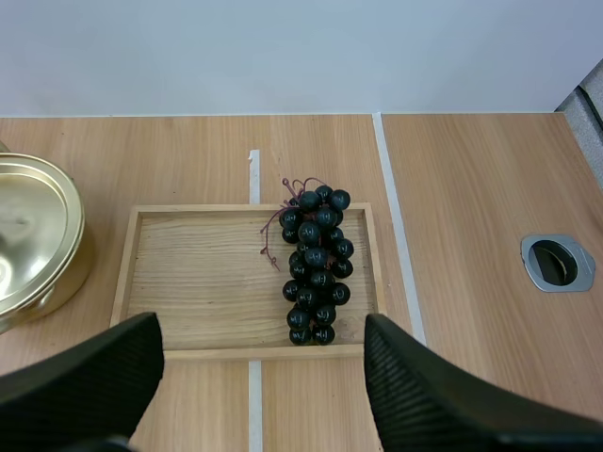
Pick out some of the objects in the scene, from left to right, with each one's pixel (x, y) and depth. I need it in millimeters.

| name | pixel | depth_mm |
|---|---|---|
| gold metal pot | [46, 245] | 318 |
| wooden tray | [207, 281] | 374 |
| black grape bunch | [310, 220] | 346 |

